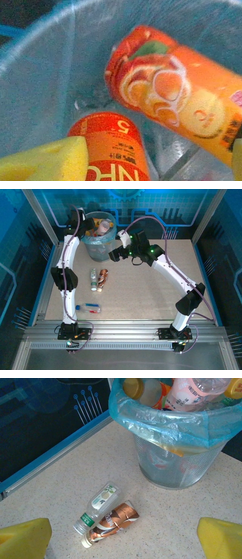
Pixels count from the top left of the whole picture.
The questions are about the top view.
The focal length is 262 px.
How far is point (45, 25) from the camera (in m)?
0.142
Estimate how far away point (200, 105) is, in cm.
15.8
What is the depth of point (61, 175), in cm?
7.1
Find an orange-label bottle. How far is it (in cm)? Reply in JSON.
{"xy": [195, 96], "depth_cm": 16.0}
